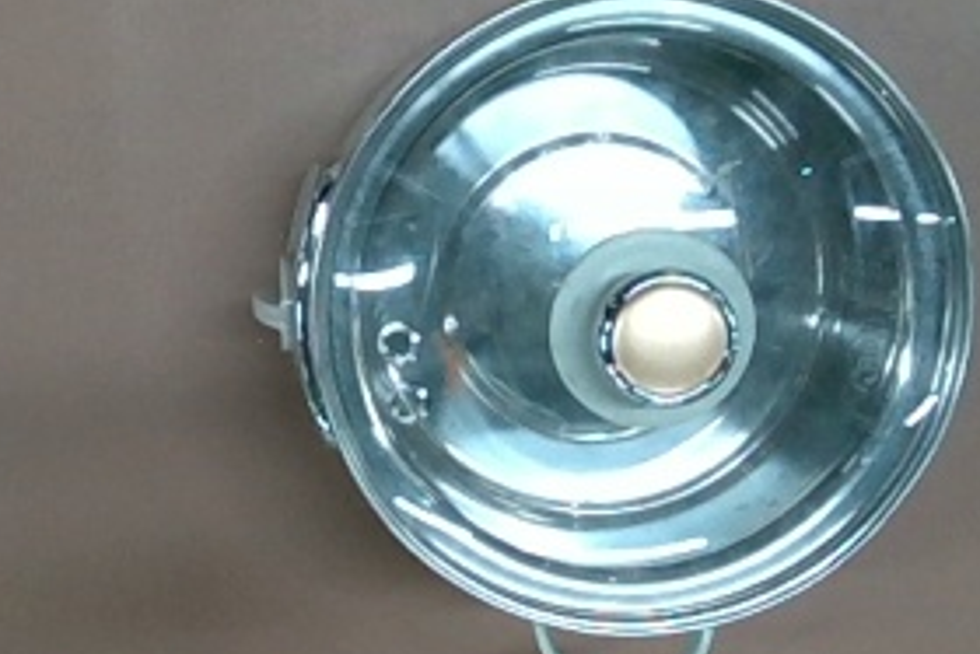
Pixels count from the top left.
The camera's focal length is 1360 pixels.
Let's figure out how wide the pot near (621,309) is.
24 centimeters.
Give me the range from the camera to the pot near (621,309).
45 centimeters.
